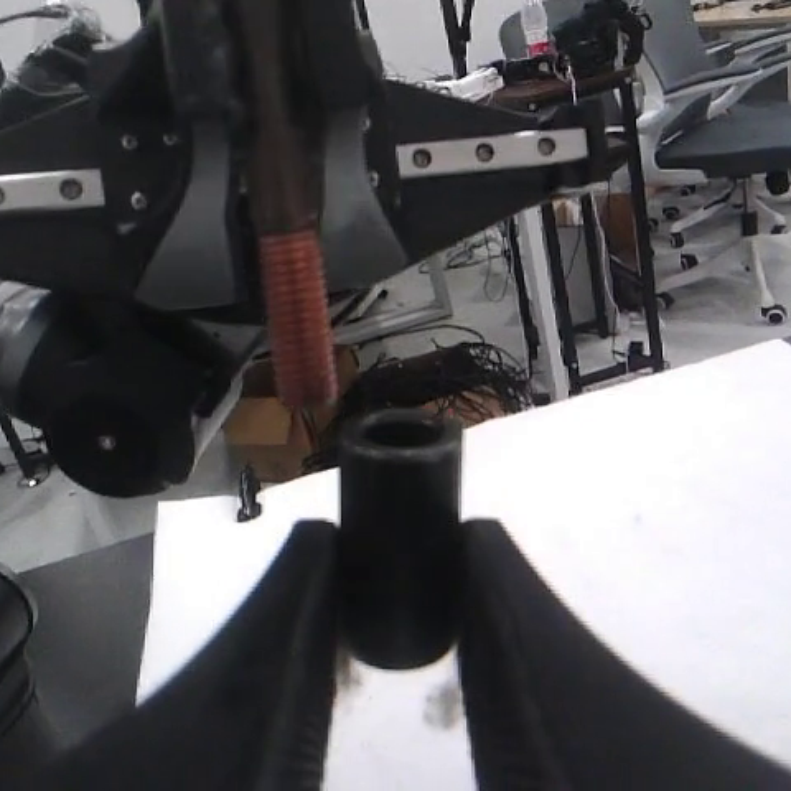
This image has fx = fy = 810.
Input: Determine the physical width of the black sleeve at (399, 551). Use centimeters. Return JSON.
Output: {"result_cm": 1.7}
